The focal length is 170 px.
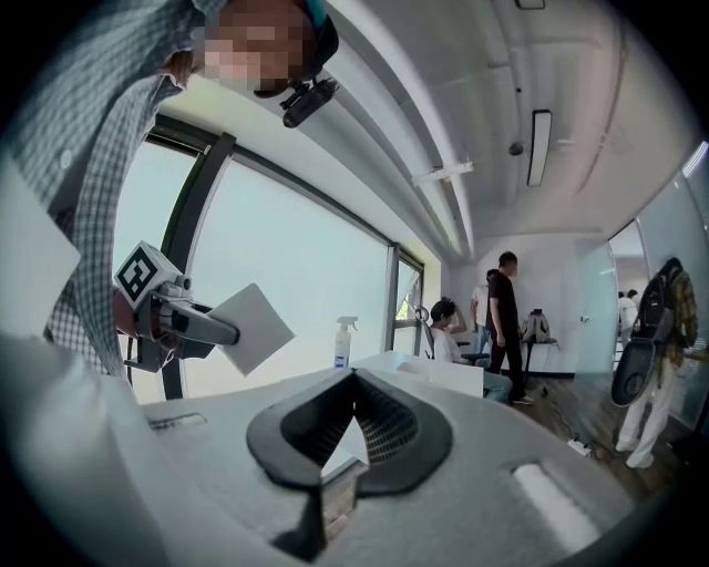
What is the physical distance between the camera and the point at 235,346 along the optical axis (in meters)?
0.195

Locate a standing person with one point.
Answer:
[502, 315]

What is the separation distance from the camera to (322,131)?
0.680 metres

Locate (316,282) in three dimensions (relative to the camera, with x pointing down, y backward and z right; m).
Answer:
(-0.005, -1.126, -0.271)

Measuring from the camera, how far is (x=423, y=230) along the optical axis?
5.817 ft

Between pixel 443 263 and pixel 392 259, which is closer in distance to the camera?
pixel 392 259

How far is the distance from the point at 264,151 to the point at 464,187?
4.621 feet

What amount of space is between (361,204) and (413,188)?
1.685 ft

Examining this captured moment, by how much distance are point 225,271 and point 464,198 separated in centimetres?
178.5

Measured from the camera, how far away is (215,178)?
0.551 metres

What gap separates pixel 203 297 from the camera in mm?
612

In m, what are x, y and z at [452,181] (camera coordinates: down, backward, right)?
(-0.781, -1.052, 0.734)

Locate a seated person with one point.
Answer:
(450,331)

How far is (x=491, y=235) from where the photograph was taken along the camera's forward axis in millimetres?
2696

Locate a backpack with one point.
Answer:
[653,343]

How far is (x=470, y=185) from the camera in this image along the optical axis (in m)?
2.381

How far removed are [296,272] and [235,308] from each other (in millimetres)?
842

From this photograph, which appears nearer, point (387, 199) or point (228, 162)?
point (228, 162)

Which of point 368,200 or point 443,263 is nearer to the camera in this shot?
point 368,200

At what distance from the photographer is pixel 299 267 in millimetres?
1029
